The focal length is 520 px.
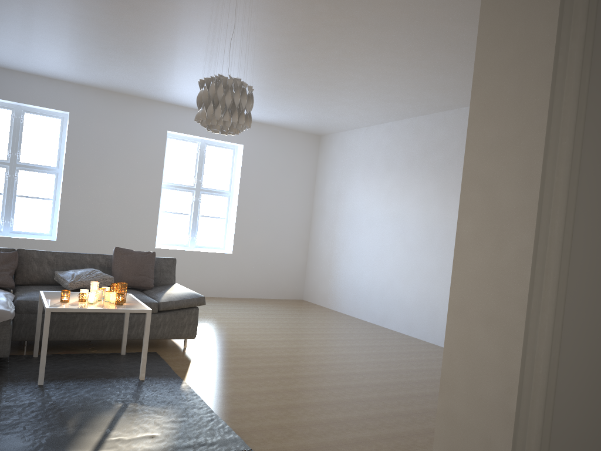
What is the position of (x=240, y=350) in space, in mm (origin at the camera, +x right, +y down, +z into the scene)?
(-560, 1084, 4845)

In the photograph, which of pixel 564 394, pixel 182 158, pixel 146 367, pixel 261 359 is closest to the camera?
pixel 564 394

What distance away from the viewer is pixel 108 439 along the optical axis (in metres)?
2.65

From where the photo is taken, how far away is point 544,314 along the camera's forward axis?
723 millimetres

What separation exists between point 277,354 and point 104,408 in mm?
1990

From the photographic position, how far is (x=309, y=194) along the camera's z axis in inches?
346

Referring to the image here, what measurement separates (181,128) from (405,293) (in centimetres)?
398

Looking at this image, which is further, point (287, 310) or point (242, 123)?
point (287, 310)

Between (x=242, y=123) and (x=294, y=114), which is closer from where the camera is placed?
(x=242, y=123)

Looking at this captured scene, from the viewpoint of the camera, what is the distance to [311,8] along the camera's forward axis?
3.80 metres

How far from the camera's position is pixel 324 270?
8338 millimetres

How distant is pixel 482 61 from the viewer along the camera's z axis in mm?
825

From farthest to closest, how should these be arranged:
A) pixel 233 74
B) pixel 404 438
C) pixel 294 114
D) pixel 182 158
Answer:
pixel 182 158 > pixel 294 114 > pixel 233 74 > pixel 404 438

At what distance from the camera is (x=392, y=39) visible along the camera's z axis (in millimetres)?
4228

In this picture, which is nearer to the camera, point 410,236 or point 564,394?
point 564,394

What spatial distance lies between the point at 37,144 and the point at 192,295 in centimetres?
380

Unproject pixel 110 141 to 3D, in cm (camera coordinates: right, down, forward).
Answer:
(-262, -127, 717)

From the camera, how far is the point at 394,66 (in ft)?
16.0

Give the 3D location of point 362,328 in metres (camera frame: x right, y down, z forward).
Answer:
(0.79, 1.22, 6.67)

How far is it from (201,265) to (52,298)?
4.24 m

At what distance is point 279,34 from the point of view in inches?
173

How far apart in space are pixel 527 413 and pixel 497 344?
0.33ft

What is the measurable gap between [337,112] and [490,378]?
21.2ft
